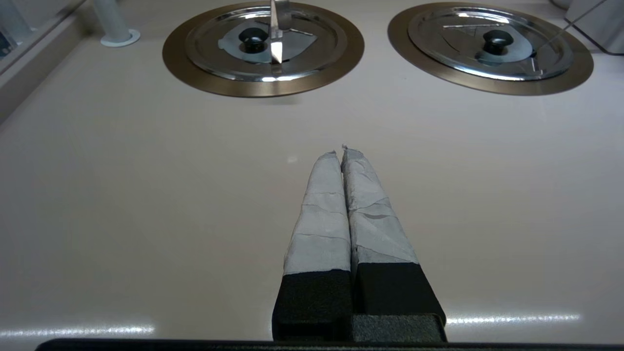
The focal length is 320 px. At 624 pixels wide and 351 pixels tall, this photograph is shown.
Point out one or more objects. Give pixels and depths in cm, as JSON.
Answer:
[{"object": "counter", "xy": [146, 195], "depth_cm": 30.2}]

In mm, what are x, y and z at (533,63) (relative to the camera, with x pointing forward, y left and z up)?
(470, -328, 173)

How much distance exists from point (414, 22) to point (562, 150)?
0.321m

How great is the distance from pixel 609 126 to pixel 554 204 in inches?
6.73

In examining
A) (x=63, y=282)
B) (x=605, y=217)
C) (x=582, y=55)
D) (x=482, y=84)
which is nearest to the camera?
(x=63, y=282)

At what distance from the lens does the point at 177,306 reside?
0.235 meters

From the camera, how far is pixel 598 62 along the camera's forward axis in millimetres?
480

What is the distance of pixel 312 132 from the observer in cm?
36.4

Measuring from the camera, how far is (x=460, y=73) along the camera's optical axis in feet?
1.469

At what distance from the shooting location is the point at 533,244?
0.903 feet

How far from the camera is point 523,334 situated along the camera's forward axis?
228 mm

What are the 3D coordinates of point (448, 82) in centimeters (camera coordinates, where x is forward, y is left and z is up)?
(43.7, -18.7, 13.4)

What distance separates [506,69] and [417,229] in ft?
1.056

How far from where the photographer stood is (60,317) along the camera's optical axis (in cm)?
22.9

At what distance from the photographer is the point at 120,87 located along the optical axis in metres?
0.416

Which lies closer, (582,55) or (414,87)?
(414,87)

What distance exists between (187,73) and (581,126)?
0.505 metres

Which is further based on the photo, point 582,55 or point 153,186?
point 582,55
